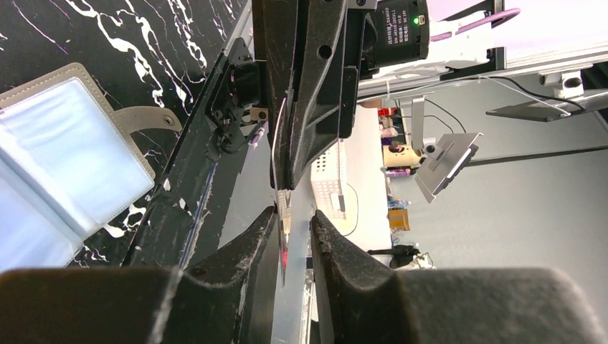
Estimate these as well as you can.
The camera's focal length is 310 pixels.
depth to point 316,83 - 175 millimeters
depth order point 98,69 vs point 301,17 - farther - point 98,69
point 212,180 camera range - 406 millimeters
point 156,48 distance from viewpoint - 331 millimeters
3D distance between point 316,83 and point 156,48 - 240 millimeters
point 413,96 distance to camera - 785 millimeters
